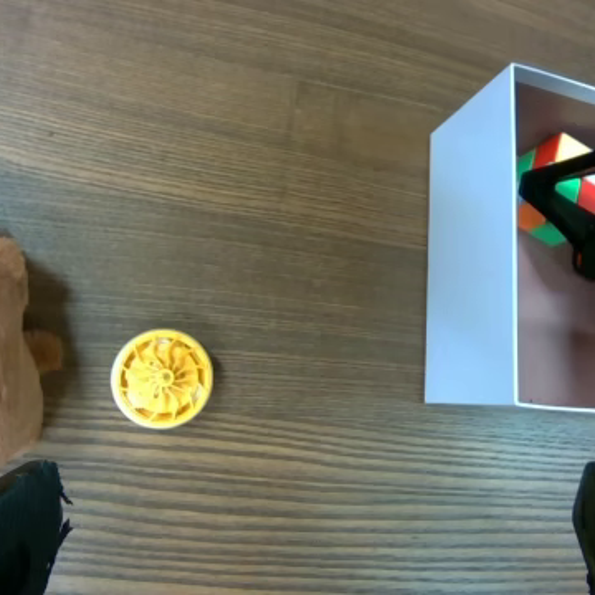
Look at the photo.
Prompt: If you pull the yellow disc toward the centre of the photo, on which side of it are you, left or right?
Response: right

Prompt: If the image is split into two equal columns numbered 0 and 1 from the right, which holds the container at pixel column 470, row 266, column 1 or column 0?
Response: column 0

